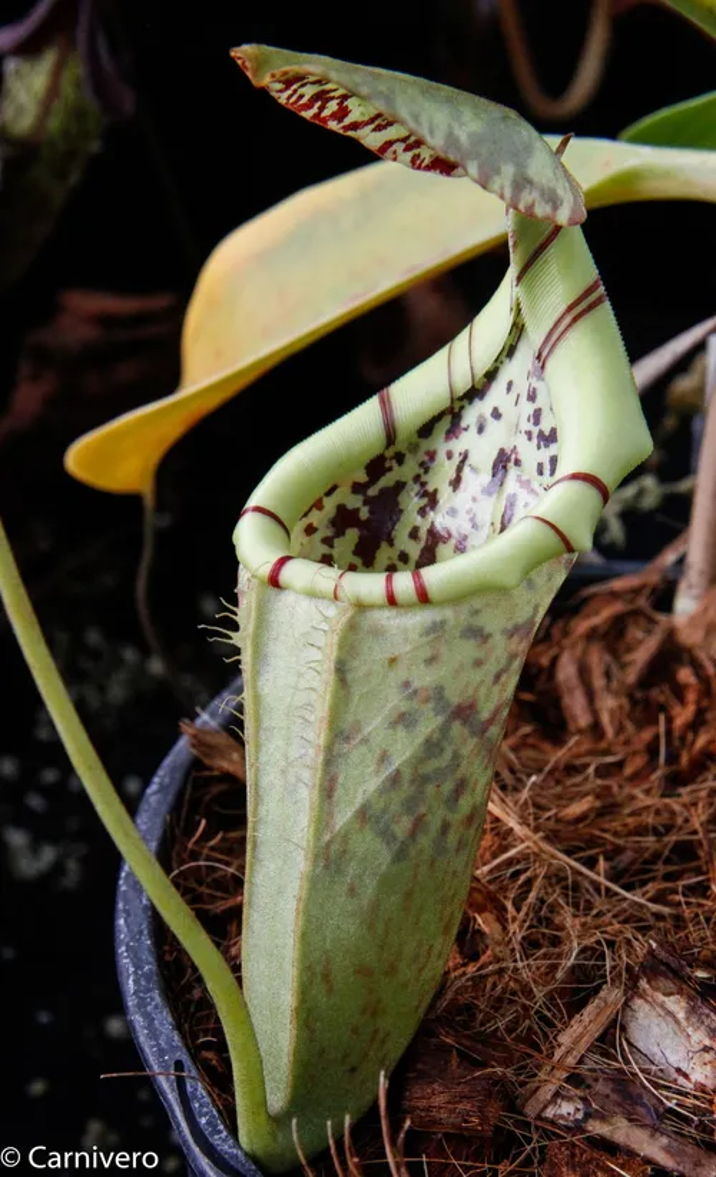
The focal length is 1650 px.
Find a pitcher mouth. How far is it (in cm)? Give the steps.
Location: (464, 450)
Opposite edges: (295, 590), (616, 327)
Size in pixels = sqrt((616 - 295)^2 + (590 - 327)^2) = 415 px
Real size: about 5.0 cm
Distance from the camera = focal length * real size / size in pixels = 1650 * 5.0 / 415 = 19.9 cm
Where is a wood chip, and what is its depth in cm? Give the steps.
Location: (573, 1047)
Opposite edges: (526, 1114), (617, 985)
Size in pixels = sqrt((617 - 526)^2 + (1114 - 985)^2) = 158 px
Real size: about 2.0 cm
Distance from the camera = focal length * real size / size in pixels = 1650 * 2.0 / 158 = 20.9 cm
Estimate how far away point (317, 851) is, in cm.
18.9
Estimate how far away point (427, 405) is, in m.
0.203
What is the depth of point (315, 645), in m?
0.184
